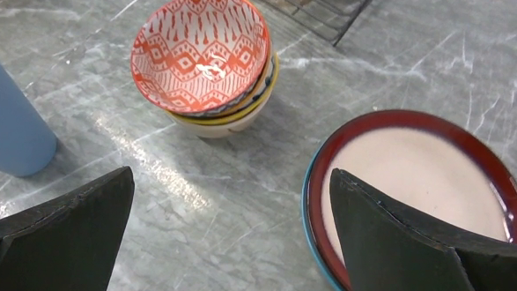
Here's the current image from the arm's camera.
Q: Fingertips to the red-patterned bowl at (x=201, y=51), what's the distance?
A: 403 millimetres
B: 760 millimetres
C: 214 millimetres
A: C
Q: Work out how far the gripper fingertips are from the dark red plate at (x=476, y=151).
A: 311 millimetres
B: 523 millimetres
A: A
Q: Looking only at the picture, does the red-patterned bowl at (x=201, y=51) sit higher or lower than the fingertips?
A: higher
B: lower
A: A
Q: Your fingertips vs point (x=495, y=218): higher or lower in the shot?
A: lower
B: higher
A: B
